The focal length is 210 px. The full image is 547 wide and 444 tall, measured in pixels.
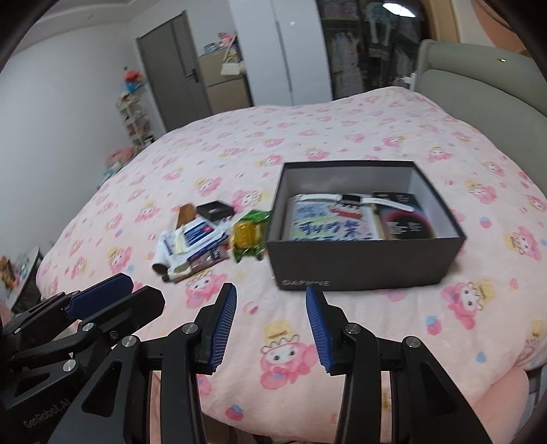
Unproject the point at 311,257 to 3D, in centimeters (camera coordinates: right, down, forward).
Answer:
(5.4, 3.1, 27.2)

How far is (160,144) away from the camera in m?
1.13

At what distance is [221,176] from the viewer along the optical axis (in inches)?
24.56

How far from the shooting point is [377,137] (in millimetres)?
655

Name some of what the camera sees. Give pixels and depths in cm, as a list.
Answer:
- printed packet (328, 222): 37.2 cm
- green-and-yellow snack bag (247, 235): 39.6 cm
- dark box (362, 259): 25.8 cm

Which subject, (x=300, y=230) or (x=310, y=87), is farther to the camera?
(x=310, y=87)

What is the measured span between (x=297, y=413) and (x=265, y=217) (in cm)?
33.4

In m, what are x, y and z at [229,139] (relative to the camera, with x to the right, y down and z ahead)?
(-0.181, -0.426, 0.871)

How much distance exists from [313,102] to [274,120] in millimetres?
1066

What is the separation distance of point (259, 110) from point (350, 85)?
1.12m

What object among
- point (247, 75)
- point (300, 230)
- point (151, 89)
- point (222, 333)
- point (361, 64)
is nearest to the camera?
point (222, 333)

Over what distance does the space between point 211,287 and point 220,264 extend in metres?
0.06

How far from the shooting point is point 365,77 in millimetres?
1427

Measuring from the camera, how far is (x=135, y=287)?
0.37 metres

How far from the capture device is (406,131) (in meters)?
0.59

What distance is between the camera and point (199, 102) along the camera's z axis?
229.7 centimetres

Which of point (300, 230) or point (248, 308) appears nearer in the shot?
point (248, 308)

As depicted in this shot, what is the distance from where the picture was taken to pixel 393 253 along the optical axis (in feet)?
0.79
